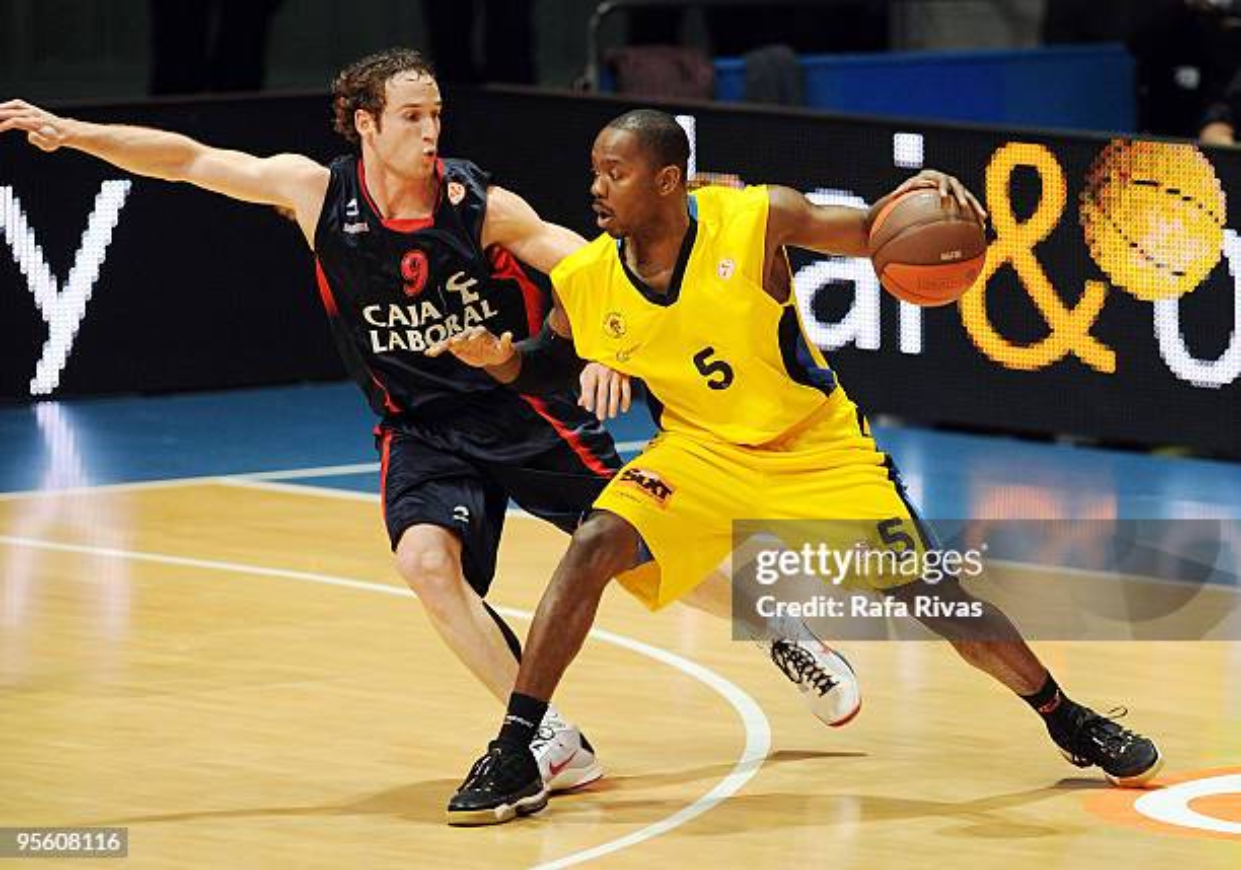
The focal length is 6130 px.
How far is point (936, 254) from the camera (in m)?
15.594
